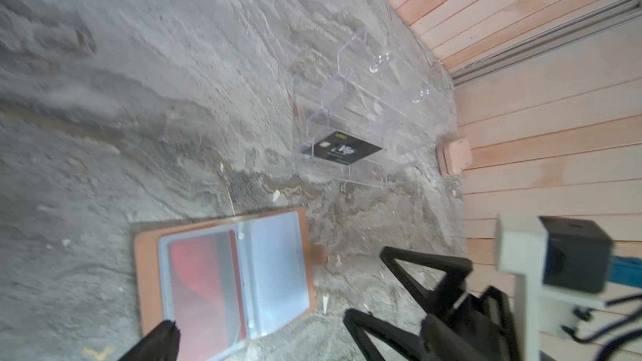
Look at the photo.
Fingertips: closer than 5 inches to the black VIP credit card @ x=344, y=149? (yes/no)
No.
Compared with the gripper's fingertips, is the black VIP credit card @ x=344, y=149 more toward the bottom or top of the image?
Top.
